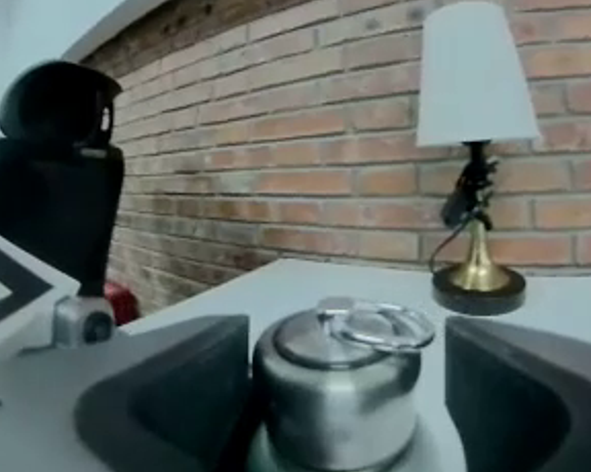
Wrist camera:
Question: How far into the scene is the point at (386, 261), counting from the camera? Answer in centimeters. Return JSON.
Answer: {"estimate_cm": 56.5}

Question: What is the distance between the point at (579, 81) and the point at (109, 74), measured point to point? Answer in centimeters. Return JSON.
Answer: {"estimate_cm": 141.1}

Question: Note to self: check how much farther the point at (109, 74) is from the camera than the point at (306, 302). Answer in centimeters. Return JSON.
Answer: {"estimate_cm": 54.8}

Question: Judging from the image, how far is the point at (218, 298) from the point at (288, 300)? Answer in centimeters. Return JSON.
Answer: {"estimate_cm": 11.0}

